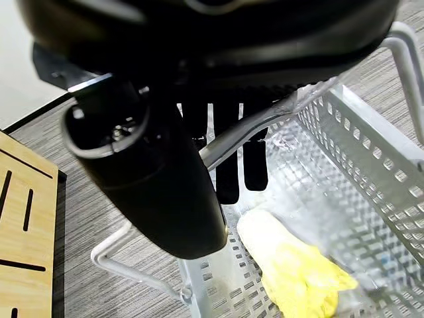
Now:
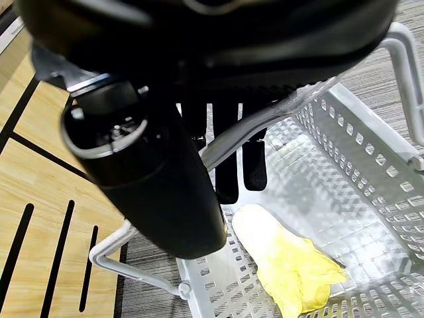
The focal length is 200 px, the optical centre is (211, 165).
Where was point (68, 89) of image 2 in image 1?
on the gripper
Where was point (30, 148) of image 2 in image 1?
out of view
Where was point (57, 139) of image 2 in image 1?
out of view
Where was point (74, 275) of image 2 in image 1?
out of view
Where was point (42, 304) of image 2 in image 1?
out of view
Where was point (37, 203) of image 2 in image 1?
out of view
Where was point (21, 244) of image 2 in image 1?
out of view
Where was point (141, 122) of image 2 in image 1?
moved
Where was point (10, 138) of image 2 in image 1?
out of view
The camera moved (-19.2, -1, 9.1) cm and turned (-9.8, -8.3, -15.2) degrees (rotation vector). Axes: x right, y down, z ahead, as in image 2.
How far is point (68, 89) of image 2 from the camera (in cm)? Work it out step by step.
Same point in image 1: it moves with the camera, so can't triangulate
Depth by eye ≈ 5.5 cm
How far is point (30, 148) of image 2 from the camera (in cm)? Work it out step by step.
Same point in image 1: out of view, so can't triangulate
Depth by eye ≈ 45.3 cm
